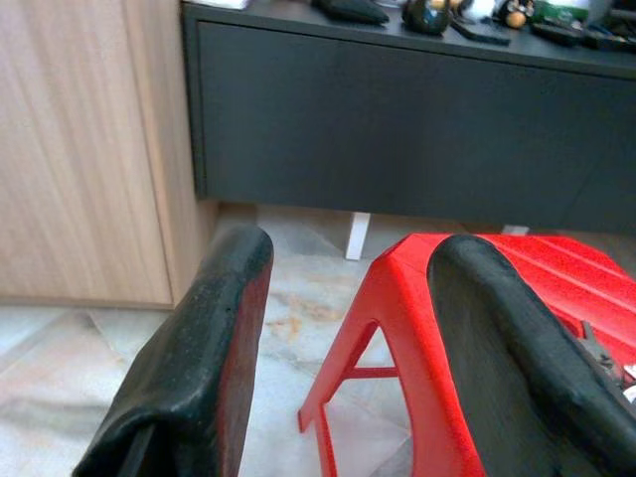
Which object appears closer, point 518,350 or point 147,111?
point 518,350

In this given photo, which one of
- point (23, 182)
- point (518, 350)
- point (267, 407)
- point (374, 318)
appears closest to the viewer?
point (518, 350)

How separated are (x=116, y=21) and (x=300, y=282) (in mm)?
644

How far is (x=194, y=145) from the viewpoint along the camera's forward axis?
715 mm

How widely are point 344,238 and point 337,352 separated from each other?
589 mm

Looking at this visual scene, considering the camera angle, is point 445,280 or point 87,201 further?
point 87,201

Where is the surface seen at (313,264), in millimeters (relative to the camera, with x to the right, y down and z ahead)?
(-21, 71, 1008)

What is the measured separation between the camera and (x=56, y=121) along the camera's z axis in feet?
1.682

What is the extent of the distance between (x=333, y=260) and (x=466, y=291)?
0.945m

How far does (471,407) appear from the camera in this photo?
84 mm

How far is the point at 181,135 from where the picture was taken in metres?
0.650

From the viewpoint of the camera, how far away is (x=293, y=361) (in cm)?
79.0

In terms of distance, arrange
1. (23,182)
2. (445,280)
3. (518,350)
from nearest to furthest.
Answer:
1. (518,350)
2. (445,280)
3. (23,182)

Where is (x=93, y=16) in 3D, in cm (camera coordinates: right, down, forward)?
(-24.7, -23.8, 43.4)

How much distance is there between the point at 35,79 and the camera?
47.9 centimetres

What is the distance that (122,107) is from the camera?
501mm

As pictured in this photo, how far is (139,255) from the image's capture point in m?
0.666

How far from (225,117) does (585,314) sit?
58.8 centimetres

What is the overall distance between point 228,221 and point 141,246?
453 millimetres

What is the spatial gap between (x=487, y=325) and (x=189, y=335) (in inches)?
2.04

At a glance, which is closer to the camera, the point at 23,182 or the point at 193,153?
the point at 23,182

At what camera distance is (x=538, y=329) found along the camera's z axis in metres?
0.065

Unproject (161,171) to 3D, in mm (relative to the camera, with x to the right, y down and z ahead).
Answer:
(-228, -92, 571)
